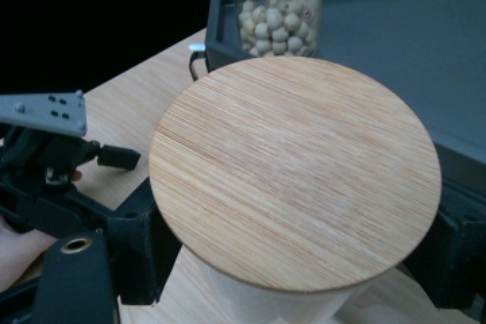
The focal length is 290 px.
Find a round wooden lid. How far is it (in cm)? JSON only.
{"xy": [296, 166], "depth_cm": 6.9}
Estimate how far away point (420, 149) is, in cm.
7.3
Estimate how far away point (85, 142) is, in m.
0.29
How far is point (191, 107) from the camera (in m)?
0.08
